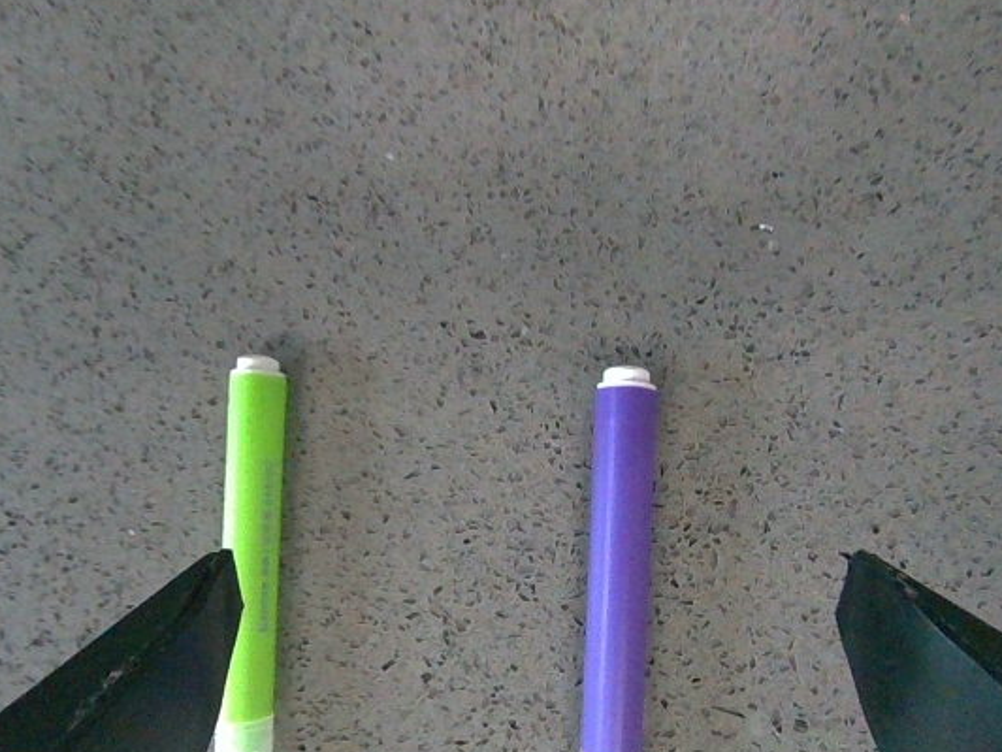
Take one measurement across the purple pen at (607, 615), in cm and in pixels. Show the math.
Real size ≈ 1.5 cm
Edge pixels: (585, 614), (648, 617)
Size in the image = sqrt((648 - 585)^2 + (617 - 614)^2) = 63 px
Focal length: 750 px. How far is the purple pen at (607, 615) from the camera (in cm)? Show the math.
Distance from the camera = focal length * real size / size in the image = 750 * 1.5 / 63 = 17.9 cm
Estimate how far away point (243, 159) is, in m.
0.224
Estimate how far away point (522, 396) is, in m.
0.203
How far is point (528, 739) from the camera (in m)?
0.193
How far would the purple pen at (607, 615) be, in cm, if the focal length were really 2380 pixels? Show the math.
Distance from the camera = focal length * real size / size in the image = 2380 * 1.5 / 63 = 56.7 cm
